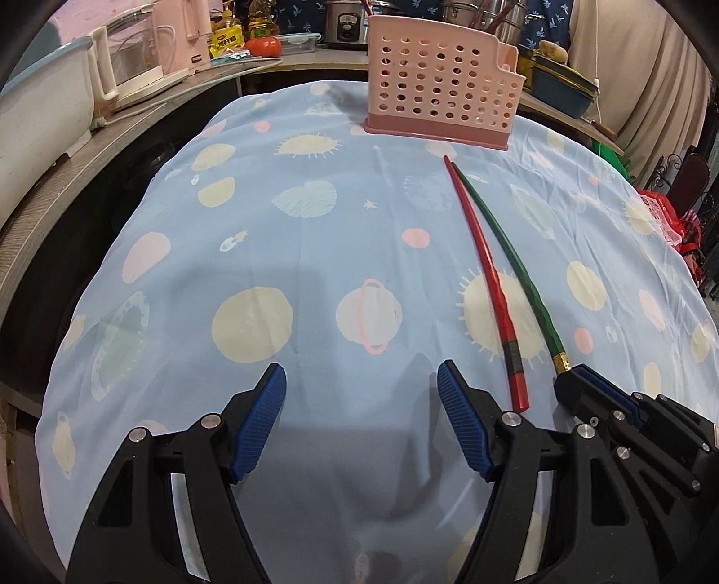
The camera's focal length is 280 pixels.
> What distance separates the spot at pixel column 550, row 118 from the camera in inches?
20.1 inches
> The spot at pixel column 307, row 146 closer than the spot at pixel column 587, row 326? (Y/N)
N
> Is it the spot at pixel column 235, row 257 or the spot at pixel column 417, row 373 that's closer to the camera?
the spot at pixel column 417, row 373
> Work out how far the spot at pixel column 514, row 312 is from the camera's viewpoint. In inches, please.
5.9 inches
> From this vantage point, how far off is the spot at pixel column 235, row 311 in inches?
5.6 inches
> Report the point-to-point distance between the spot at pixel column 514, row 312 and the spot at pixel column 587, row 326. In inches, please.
2.6 inches
